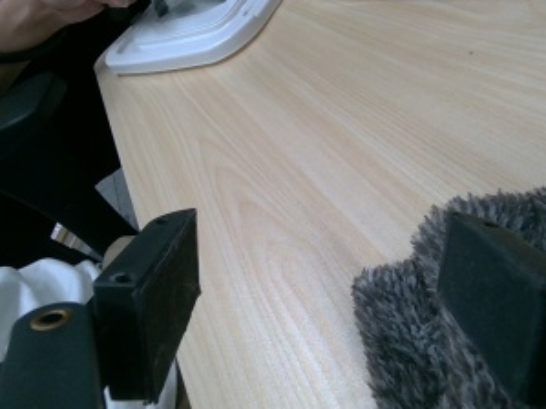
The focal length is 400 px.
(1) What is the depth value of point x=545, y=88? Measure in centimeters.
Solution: 16.0 cm
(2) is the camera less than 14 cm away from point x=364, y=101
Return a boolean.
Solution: false
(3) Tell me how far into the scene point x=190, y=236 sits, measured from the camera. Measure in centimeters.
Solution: 9.5 cm
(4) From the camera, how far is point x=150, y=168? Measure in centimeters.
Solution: 30.2 cm
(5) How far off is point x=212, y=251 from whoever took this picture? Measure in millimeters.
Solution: 216 mm
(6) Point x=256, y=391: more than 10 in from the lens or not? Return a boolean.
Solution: false
